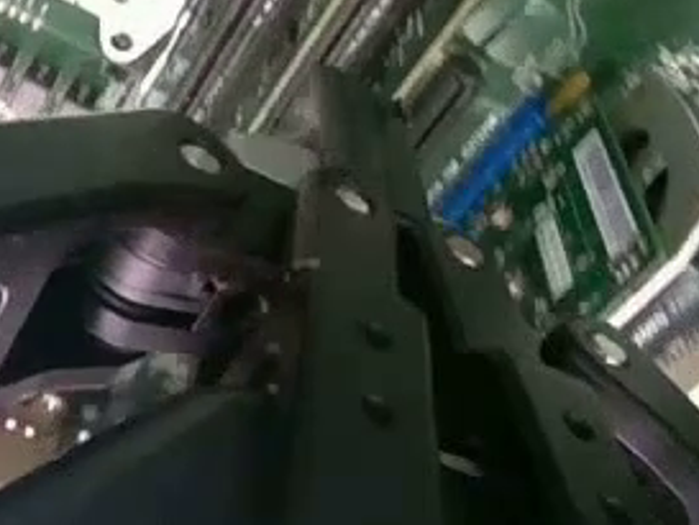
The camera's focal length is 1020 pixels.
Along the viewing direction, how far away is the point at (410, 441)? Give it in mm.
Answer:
85
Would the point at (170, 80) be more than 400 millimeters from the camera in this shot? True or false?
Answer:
false
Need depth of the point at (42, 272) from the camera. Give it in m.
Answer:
0.100
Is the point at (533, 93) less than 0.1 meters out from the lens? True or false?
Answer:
false
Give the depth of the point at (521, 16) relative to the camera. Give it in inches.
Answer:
8.5
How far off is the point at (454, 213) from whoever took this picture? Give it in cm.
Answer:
23.8
